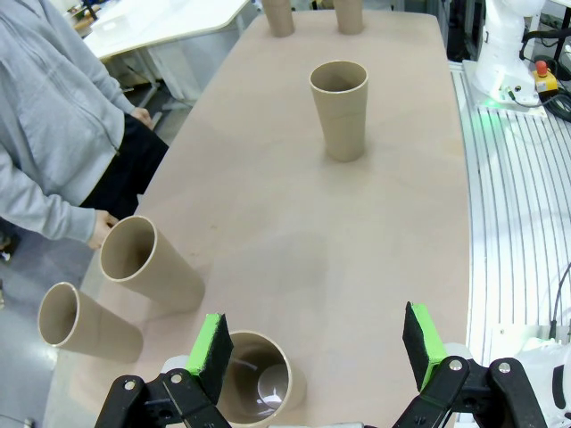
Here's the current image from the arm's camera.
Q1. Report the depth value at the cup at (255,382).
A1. 38 centimeters.

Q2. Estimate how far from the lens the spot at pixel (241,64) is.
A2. 80 centimeters.

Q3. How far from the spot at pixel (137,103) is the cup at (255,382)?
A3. 275 centimeters.

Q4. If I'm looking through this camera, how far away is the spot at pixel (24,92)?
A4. 45 centimeters.

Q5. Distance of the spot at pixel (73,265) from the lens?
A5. 174 centimeters.

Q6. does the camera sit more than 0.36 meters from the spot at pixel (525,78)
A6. Yes.

